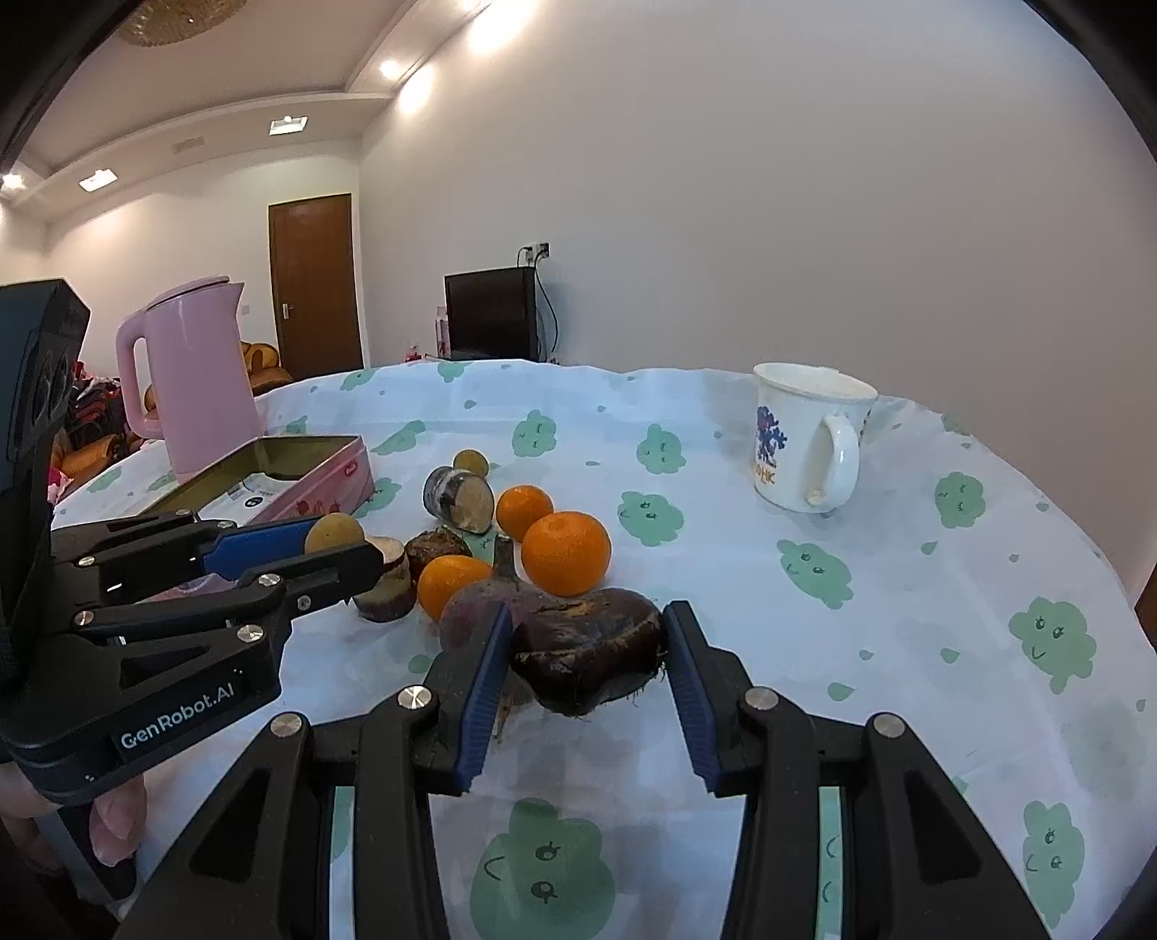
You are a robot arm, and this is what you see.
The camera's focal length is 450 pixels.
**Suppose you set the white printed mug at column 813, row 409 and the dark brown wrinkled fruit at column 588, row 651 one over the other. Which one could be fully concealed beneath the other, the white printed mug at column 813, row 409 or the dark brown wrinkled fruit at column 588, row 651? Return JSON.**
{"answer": "the dark brown wrinkled fruit"}

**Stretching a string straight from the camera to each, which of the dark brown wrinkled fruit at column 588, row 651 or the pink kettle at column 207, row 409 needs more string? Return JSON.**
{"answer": "the pink kettle"}

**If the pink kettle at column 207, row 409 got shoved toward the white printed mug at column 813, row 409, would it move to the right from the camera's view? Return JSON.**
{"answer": "yes"}

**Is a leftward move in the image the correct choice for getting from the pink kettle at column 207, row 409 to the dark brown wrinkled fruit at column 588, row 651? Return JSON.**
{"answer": "no"}

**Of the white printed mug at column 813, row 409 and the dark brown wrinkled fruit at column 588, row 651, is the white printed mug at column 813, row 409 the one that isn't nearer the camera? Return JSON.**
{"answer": "yes"}

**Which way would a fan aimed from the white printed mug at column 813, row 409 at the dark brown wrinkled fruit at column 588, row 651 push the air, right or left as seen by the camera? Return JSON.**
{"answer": "left"}

